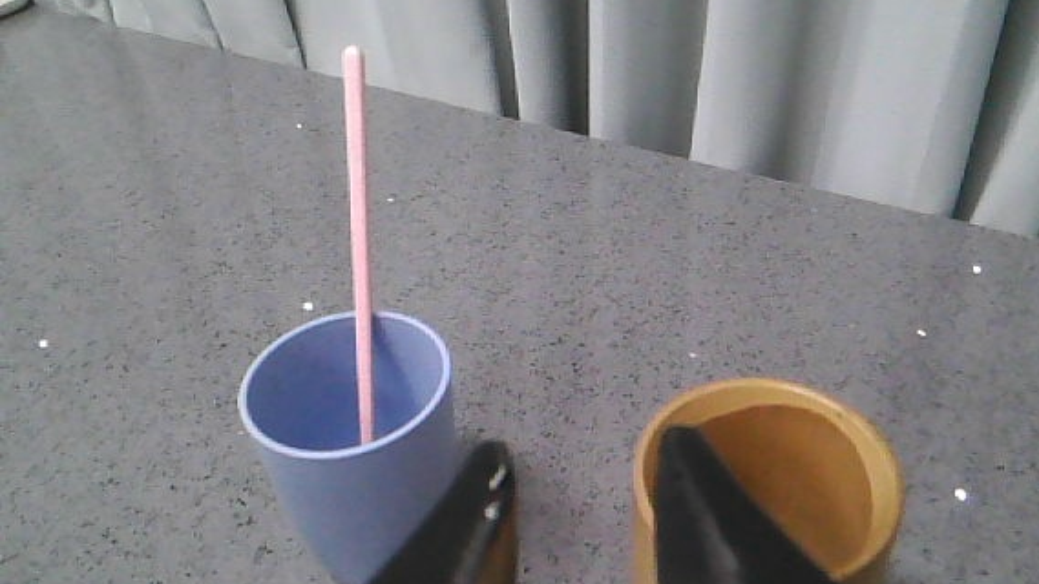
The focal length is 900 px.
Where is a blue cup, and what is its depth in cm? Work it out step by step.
Position in the image: (355, 497)
Endpoints: (274, 482), (452, 400)
Size in pixels = sqrt((452 - 274)^2 + (482 - 400)^2) = 196 px
Actual size ≈ 6.9 cm
Distance = focal length * actual size / size in pixels = 900 * 6.9 / 196 = 31.7 cm
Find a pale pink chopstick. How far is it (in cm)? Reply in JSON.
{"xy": [351, 59], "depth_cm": 34.6}
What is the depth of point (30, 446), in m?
0.454
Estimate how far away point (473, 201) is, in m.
0.629
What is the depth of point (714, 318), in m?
0.526
